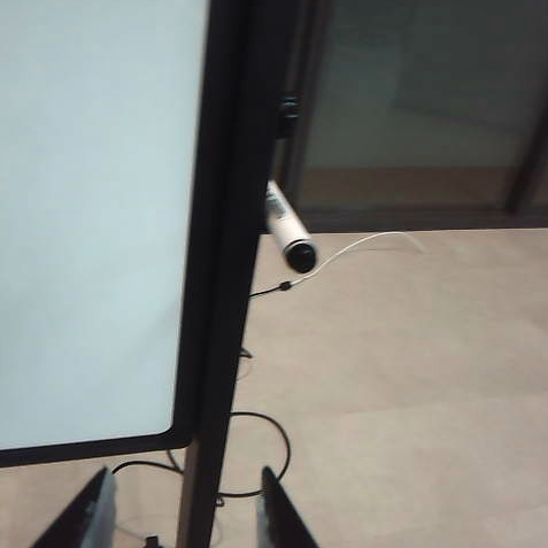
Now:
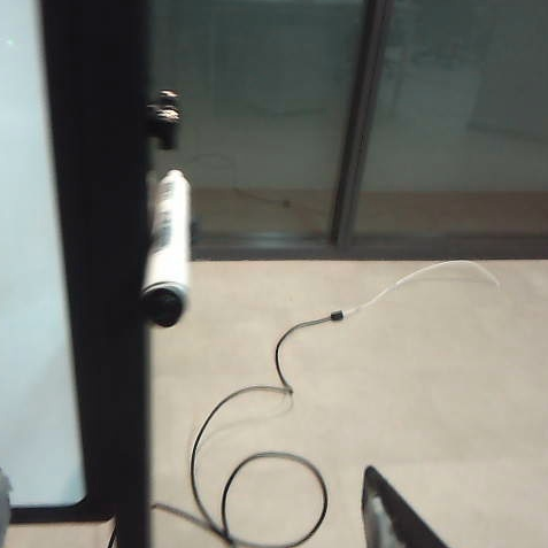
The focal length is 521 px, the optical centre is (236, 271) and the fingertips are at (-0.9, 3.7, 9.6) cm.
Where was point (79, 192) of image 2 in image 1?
[220, 175]
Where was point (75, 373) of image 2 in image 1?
[182, 322]
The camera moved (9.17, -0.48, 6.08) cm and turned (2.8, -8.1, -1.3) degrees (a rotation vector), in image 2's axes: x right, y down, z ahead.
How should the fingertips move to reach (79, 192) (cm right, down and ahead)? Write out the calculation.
In image 1: (220, 175)
Lens distortion: small
Corrected for the turn = (220, 175) rotated by (-2.8, 8.1, 1.3) degrees = (296, 201)
Parallax in x = 296 - 79 = 217 px
Pixels from centre = 296 - 236 = 60 px
Depth = (focal length * move right - pixels from centre * move ahead) / parallax = (521 * 9.17 - 60 * 6.08) / 217 = (4777.57 - 364.8) / 217 = 4412.77 / 217 = 20.3 cm
Right of the camera = (x - centre x) * depth / focal length = (79 - 236) * 20.3 / 521 = -6.1 cm
Down from the camera = (y - centre y) * depth / focal length = (192 - 271) * 20.3 / 521 = -3.1 cm
From the fingertips = (right, down, depth) - fingertips = (-6.1, -3.1, 20.3) - (-0.9, 3.7, 9.6) = (-5.2, -6.8, 10.7) cm
If I closed now, would that point be between the fingertips? no
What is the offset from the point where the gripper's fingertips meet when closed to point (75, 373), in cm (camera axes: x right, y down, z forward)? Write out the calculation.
In image 1: (182, 322)
Lens distortion: small
Corrected for the turn = (182, 322) rotated by (-2.8, 8.1, 1.3) degrees = (254, 347)
Parallax in x = 254 - 75 = 179 px
Pixels from centre = 254 - 236 = 18 px
Depth = (focal length * move right - pixels from centre * move ahead) / parallax = (521 * 9.17 - 18 * 6.08) / 179 = (4777.57 - 109.44) / 179 = 4668.13 / 179 = 26.1 cm
Right of the camera = (x - centre x) * depth / focal length = (75 - 236) * 26.1 / 521 = -8.1 cm
Down from the camera = (y - centre y) * depth / focal length = (373 - 271) * 26.1 / 521 = 5.1 cm
From the fingertips = (right, down, depth) - fingertips = (-8.1, 5.1, 26.1) - (-0.9, 3.7, 9.6) = (-7.2, 1.4, 16.5) cm
If I closed now, would that point be between the fingertips? no
